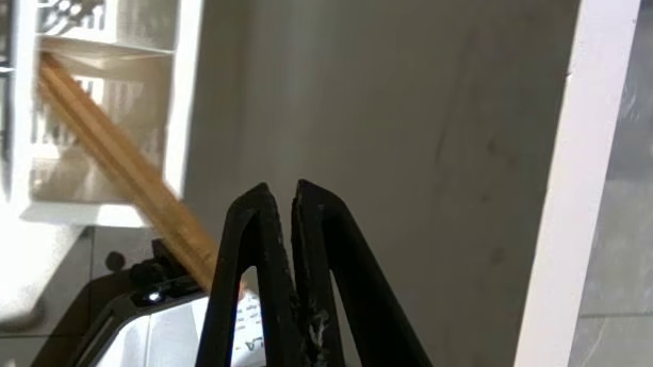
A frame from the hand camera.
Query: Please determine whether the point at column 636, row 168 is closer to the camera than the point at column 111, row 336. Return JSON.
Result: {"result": false}
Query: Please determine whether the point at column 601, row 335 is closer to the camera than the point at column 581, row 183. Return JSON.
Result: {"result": false}
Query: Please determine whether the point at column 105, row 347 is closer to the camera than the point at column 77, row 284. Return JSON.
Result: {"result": true}
